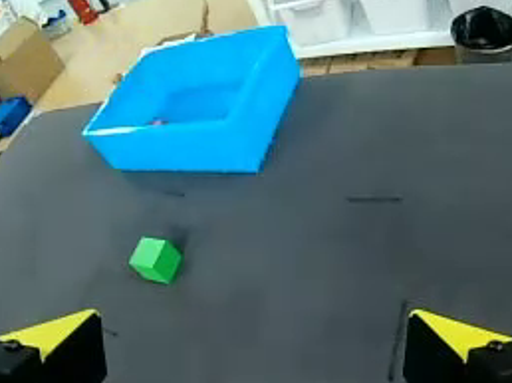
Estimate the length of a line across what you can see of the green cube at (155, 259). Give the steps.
Actual span: about 4.5 cm
Edge pixels: (135, 249), (180, 271)
Span in pixels = sqrt((180 - 135)^2 + (271 - 249)^2) = 50 px
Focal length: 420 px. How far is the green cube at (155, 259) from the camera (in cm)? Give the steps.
Distance from the camera = focal length * actual span / span in pixels = 420 * 4.5 / 50 = 37.8 cm
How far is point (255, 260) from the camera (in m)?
0.346
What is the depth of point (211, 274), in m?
0.352
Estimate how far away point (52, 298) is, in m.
0.405
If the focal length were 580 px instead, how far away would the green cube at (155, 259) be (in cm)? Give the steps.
Distance from the camera = focal length * actual span / span in pixels = 580 * 4.5 / 50 = 52.2 cm
